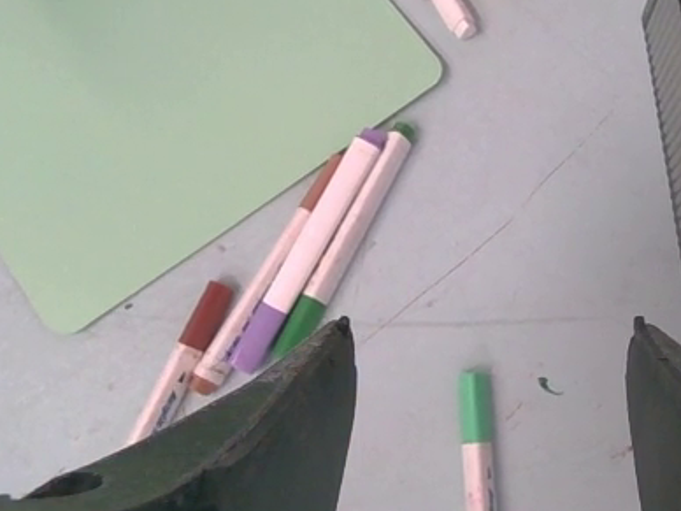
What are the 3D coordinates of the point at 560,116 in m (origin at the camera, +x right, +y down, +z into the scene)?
(0.107, -0.068, 0.357)

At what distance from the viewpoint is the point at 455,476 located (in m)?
0.327

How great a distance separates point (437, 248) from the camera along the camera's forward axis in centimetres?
35.1

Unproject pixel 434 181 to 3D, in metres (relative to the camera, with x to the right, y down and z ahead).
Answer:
(0.046, -0.035, 0.359)

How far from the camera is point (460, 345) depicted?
339 millimetres

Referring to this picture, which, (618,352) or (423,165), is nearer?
(618,352)

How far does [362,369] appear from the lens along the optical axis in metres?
0.344

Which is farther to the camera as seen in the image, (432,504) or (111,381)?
(111,381)

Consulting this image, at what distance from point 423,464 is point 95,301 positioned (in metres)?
0.166

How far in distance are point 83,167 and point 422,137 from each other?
16.0 cm

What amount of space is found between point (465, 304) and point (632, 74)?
143mm

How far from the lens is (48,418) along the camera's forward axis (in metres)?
0.363

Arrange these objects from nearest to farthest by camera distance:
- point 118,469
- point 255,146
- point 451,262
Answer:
point 118,469 < point 451,262 < point 255,146

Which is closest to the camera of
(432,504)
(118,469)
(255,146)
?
(118,469)

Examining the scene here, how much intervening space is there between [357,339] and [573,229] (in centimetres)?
11.2

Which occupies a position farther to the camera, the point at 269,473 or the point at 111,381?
the point at 111,381

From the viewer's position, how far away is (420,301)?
0.347 meters

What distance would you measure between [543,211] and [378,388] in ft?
0.366

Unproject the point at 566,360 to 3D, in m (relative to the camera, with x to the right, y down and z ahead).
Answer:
(0.101, 0.048, 0.329)

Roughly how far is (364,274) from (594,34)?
0.547ft

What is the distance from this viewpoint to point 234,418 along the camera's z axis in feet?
0.326

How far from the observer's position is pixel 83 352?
367 mm

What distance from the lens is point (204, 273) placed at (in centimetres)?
36.7
